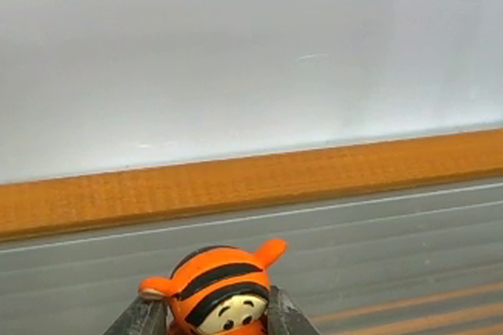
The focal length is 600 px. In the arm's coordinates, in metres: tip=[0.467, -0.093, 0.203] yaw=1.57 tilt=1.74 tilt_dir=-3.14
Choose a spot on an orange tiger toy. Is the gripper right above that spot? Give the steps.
Orange tiger toy: at (219, 289)
Going straight down, the gripper lands at: (214, 305)
Error right in the picture ~ 0.001 m
Error up in the picture ~ -0.012 m (as if seen from straight overhead; perspective puts the point's pixel above the landing spot)
Picture right, in the arm's axes = (cos(yaw), sin(yaw)) = (cos(1.57), sin(1.57)) = (0.001, 1.000)
Picture up, in the arm's axes = (-sin(yaw), cos(yaw)) = (-1.000, 0.001)
Move = error right * picture right + error up * picture up = 0.001 * (0.001, 1.000) + (-0.012) * (-1.000, 0.001) = (0.012, 0.001) m
Target = tip + move = (0.467, -0.093) + (0.012, 0.001) = (0.479, -0.092) m
Length of the move = sqrt(0.012**2 + 0.001**2) = 0.012 m
Lined up (within 0.02 m)? 0.012 < 0.02, so yes
